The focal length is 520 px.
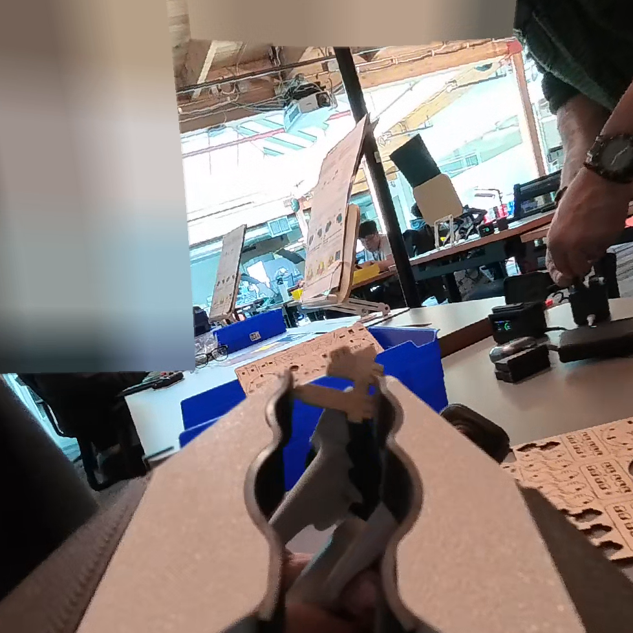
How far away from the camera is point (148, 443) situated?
2.741 ft

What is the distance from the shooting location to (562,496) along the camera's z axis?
1.083ft

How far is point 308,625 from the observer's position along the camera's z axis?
20.1 cm

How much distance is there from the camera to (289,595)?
205mm

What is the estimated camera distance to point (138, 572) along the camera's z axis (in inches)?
2.79

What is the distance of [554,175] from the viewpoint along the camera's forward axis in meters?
3.37
